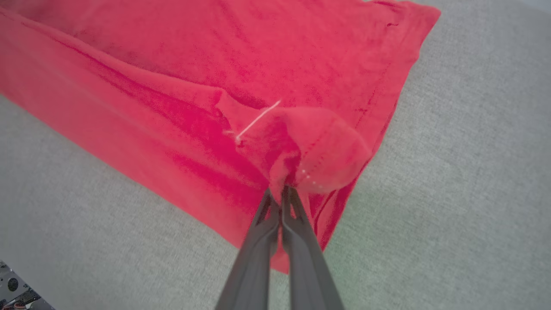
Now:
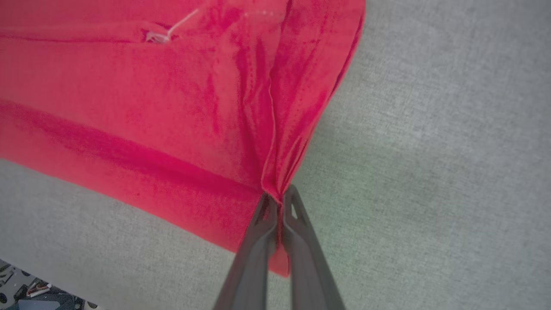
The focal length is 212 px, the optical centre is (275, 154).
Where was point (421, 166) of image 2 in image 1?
[433, 271]
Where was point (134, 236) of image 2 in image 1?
[175, 285]
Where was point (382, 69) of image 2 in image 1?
[407, 187]
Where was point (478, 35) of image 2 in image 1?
[482, 172]
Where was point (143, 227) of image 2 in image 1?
[185, 279]
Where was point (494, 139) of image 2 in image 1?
[494, 257]
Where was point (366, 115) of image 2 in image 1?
[392, 221]
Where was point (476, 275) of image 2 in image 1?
out of view
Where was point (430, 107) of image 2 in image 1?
[443, 223]
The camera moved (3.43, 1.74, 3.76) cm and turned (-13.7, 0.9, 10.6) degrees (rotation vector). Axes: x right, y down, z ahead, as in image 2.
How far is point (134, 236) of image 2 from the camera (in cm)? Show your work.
Match in image 1: (175, 285)
Lens distortion: small
Corrected for the turn = (175, 285) rotated by (13.7, -0.9, -10.6) degrees = (201, 238)
Parallax in x = 201 - 134 = 67 px
Pixels from centre = 201 - 275 = -74 px
Depth = (focal length * move right - pixels from centre * move ahead) / parallax = (212 * 3.43 - (-74) * 3.76) / 67 = (727.16 - (-278.24)) / 67 = 1005.4 / 67 = 15.0 cm
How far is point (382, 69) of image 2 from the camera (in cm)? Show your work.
Match in image 1: (407, 187)
Lens distortion: small
Corrected for the turn = (407, 187) rotated by (13.7, -0.9, -10.6) degrees = (402, 112)
Parallax in y = 112 - 69 = 43 px
Pixels from centre = 112 - 154 = -42 px
Depth = (focal length * move down - pixels from centre * move ahead) / parallax = (212 * 1.74 - (-42) * 3.76) / 43 = (368.88 - (-157.92)) / 43 = 526.8 / 43 = 12.3 cm
